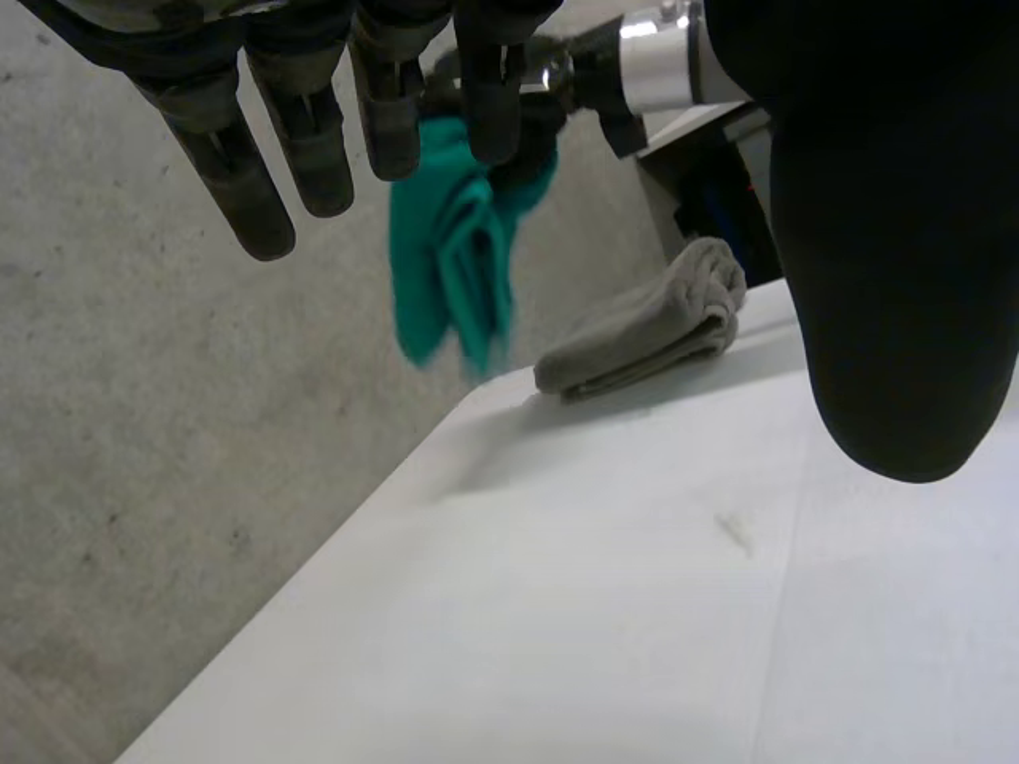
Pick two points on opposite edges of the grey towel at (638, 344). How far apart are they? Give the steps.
Actual span ~ 23.3 cm
Edges: (562, 396), (743, 273)
Apparent span = sqrt((743 - 562)**2 + (396 - 273)**2) = 219 px
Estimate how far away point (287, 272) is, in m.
0.78
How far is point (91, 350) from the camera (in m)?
0.59
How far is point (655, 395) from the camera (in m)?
0.60
